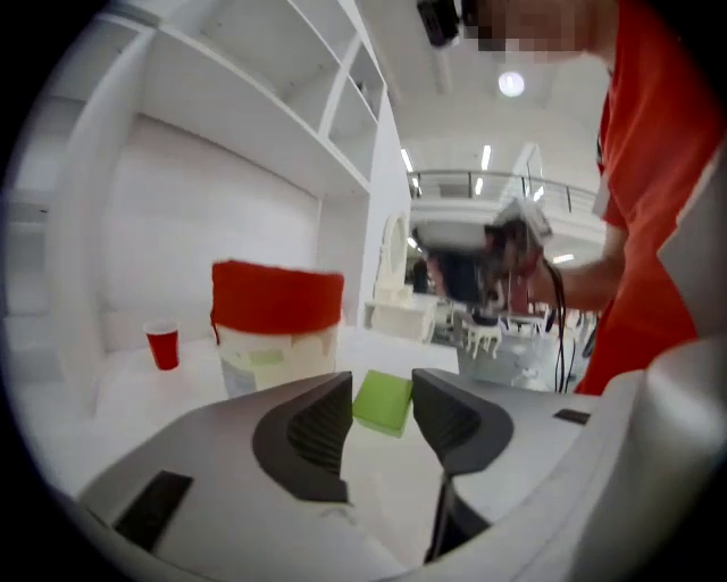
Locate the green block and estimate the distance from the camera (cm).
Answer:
(381, 404), 10.2 cm
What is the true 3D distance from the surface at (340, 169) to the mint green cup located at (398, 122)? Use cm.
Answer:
I can't find the mint green cup in this picture.
